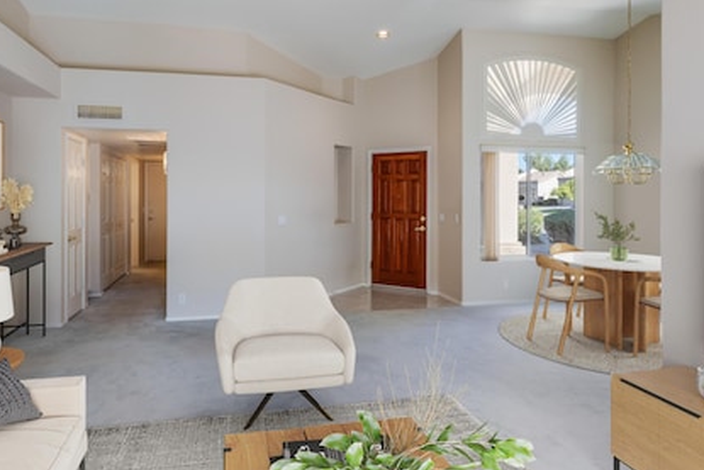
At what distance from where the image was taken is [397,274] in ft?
24.4

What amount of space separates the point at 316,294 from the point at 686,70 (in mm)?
2473

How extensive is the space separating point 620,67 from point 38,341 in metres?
7.34

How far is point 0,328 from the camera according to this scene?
465 centimetres

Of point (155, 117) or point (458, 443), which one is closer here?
point (458, 443)

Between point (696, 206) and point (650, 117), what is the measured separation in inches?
158

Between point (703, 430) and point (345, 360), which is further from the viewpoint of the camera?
point (345, 360)

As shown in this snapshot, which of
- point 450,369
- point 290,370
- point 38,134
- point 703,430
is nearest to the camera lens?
point 703,430

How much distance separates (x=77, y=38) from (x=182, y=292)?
2.91 meters

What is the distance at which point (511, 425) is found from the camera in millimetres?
3104

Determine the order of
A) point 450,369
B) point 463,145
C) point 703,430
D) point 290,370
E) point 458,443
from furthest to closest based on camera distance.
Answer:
point 463,145 > point 450,369 > point 290,370 > point 703,430 > point 458,443

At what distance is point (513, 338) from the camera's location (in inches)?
191

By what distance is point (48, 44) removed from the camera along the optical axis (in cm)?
494

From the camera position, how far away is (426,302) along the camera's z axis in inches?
255

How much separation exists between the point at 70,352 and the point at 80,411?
2.37 m

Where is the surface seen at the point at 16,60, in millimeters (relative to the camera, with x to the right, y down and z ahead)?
(-2730, -1418, 3861)

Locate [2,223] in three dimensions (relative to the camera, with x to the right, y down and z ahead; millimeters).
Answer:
(-3352, -119, 4673)

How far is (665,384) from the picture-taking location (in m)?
2.44

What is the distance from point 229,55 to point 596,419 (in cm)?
477

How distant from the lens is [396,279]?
7.45 m

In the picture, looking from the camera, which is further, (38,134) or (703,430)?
(38,134)

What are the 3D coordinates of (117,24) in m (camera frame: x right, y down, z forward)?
(-2.52, -2.26, 5.12)

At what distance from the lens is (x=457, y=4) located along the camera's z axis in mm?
5187
